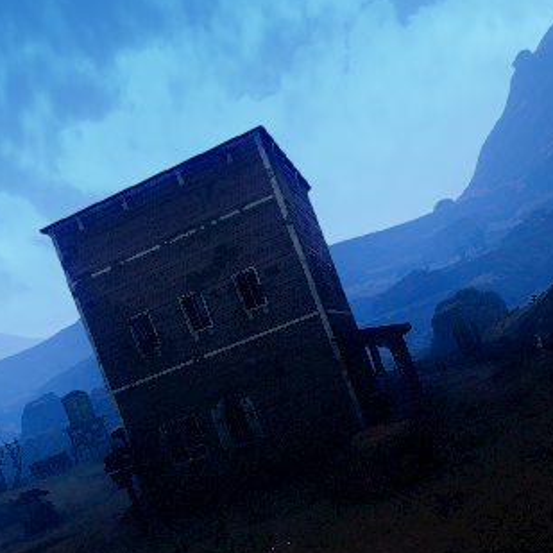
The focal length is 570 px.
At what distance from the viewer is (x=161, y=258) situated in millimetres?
19766

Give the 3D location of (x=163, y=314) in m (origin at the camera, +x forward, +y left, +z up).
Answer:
(19.59, 3.78, -1.40)

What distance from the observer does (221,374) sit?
1891 cm

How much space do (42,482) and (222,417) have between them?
1457 inches

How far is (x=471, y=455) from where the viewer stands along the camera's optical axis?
13.3 metres

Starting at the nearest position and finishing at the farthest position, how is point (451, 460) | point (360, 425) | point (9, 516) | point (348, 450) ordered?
point (451, 460) < point (348, 450) < point (360, 425) < point (9, 516)

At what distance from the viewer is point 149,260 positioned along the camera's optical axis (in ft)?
65.1

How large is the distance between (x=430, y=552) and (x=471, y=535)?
716 millimetres

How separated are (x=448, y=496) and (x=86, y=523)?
22.2m

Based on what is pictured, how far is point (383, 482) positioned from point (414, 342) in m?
67.7

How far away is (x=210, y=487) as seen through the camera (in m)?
18.8

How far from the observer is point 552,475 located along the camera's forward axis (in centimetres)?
953

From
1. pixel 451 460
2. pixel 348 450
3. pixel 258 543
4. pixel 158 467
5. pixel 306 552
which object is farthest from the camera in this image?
pixel 158 467

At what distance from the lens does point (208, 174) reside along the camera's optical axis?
19566mm

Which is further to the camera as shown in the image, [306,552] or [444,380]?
[444,380]

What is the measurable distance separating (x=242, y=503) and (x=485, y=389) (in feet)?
36.4

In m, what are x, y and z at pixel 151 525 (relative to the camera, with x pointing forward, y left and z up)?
(20.04, 4.58, -9.15)

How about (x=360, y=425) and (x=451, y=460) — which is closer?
(x=451, y=460)

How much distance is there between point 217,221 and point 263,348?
443cm

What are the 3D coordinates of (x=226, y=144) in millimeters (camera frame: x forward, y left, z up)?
(19246, 1552, 4052)

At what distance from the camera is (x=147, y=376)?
770 inches

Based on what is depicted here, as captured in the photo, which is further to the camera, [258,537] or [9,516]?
[9,516]

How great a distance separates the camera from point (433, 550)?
8.58 meters
